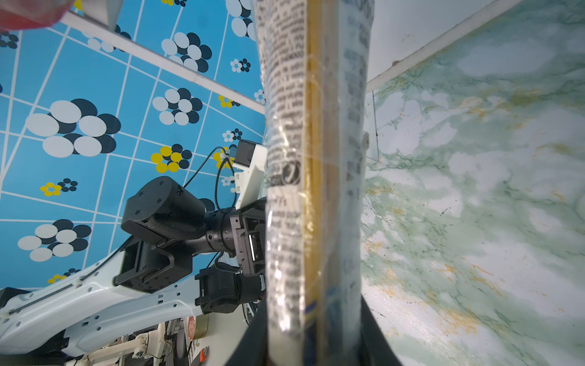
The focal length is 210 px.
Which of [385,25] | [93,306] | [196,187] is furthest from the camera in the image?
[196,187]

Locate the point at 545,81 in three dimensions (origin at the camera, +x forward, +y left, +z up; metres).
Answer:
(0.206, -0.239, 0.092)

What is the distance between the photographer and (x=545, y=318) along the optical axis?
17.9cm

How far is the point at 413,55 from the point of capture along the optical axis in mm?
145

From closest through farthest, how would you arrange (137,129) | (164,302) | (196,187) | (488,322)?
1. (488,322)
2. (164,302)
3. (137,129)
4. (196,187)

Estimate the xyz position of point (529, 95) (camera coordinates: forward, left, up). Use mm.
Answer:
(213, -231, 82)

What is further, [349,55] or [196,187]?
[196,187]

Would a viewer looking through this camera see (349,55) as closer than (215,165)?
Yes

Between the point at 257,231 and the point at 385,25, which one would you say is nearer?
the point at 385,25

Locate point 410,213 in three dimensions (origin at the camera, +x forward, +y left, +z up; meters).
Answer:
(0.282, -0.140, -0.045)

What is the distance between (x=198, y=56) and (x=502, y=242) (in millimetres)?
737

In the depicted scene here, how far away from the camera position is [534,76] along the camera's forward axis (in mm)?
213

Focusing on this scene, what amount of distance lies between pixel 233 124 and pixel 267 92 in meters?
0.67

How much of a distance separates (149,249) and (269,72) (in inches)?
12.32

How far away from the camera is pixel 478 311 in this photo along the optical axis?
0.21 m

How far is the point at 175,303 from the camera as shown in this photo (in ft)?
1.26

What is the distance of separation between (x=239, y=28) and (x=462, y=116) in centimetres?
64.7

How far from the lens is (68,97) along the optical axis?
18.10 inches

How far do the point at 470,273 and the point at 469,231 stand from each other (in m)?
0.04

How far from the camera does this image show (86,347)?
13.11 inches

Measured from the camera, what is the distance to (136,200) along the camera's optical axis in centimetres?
23.7

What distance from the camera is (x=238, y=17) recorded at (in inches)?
23.94

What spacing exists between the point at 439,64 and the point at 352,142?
0.32 meters
